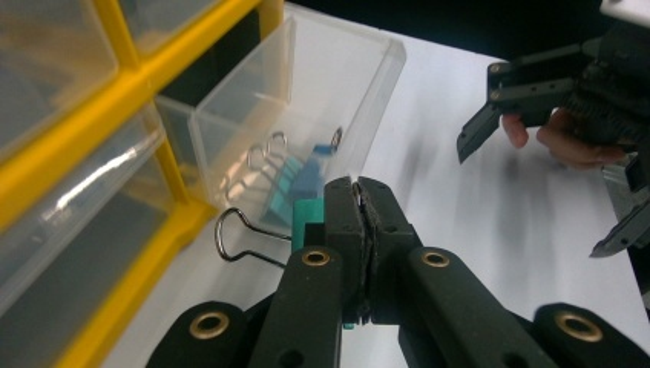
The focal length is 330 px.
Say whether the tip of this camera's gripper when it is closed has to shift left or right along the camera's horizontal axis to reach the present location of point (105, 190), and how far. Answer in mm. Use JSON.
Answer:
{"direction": "left", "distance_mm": 94}

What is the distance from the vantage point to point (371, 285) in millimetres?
83

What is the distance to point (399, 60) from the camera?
0.654 ft

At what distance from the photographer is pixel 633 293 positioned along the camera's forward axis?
0.23 metres

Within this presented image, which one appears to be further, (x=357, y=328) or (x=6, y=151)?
(x=357, y=328)

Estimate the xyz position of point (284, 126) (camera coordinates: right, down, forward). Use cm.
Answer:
(-3.5, -5.0, 28.9)

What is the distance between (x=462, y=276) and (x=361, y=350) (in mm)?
151

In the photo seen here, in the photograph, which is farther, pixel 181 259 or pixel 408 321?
pixel 181 259

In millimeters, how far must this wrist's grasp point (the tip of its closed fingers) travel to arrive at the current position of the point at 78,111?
101

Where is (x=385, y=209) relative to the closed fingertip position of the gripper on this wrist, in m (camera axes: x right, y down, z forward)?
(0.007, -0.001, -0.021)

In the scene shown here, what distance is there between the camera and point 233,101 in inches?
7.32

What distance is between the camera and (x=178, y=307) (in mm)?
199

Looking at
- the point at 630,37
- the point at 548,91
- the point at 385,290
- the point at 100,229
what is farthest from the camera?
the point at 548,91

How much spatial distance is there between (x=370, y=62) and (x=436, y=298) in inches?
7.67

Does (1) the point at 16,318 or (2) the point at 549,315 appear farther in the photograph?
(1) the point at 16,318

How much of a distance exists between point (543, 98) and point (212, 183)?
8.57 inches

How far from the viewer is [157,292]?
0.20 metres

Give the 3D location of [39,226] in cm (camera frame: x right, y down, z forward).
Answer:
(-9.3, 1.4, 10.8)

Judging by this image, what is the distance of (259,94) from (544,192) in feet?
0.82

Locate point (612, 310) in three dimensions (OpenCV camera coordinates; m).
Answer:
(0.196, 0.086, 0.225)

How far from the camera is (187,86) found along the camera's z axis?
20.7cm

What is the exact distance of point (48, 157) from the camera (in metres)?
0.10

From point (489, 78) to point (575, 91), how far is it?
0.05m

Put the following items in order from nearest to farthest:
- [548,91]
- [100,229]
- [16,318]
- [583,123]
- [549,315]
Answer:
[549,315] → [16,318] → [100,229] → [548,91] → [583,123]

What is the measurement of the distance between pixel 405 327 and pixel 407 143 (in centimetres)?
24.6

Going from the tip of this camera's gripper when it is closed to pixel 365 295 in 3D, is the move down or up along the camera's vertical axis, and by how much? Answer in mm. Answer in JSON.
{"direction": "down", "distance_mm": 21}

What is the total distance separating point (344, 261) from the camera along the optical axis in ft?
0.27
